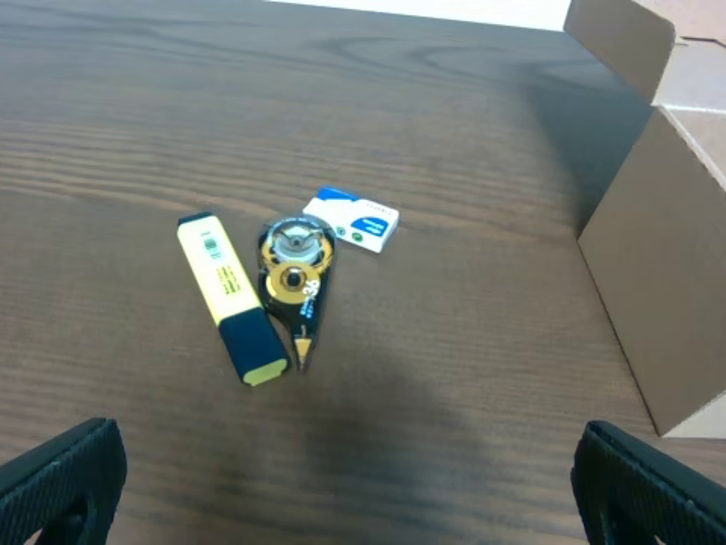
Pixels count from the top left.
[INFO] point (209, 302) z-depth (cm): 25.0
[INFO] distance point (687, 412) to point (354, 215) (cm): 19.7
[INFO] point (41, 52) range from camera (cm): 42.6
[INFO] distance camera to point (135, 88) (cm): 40.1
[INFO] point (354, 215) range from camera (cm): 30.3
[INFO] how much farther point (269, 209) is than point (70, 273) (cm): 5.1
